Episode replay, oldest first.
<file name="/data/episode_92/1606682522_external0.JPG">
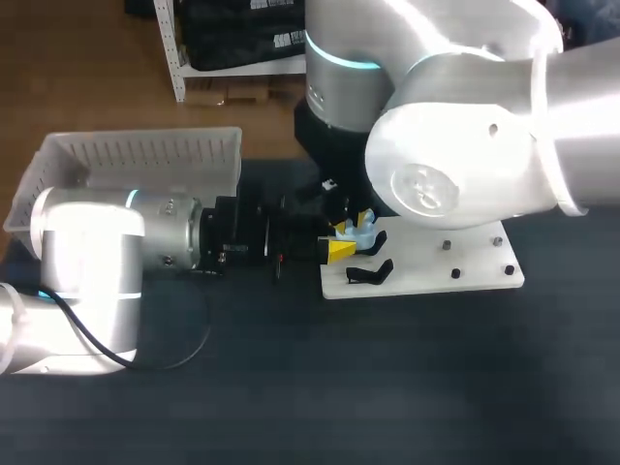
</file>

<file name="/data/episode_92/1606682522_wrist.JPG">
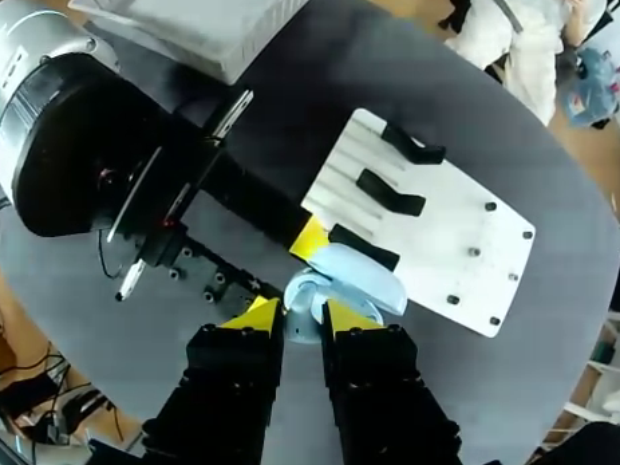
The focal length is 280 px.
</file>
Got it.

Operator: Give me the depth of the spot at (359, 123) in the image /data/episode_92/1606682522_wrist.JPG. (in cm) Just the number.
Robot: 28.8
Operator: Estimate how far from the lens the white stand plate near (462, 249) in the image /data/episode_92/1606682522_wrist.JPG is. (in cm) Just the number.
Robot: 29.4
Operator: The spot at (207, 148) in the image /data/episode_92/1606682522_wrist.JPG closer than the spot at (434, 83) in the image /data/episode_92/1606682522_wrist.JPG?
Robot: Yes.
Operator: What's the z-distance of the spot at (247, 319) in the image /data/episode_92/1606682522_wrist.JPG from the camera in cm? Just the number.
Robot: 9.5
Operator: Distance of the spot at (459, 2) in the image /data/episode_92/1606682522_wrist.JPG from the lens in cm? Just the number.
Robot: 69.8
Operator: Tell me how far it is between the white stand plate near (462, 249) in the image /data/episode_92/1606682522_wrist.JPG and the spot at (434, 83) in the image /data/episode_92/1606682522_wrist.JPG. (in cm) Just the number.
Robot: 21.4
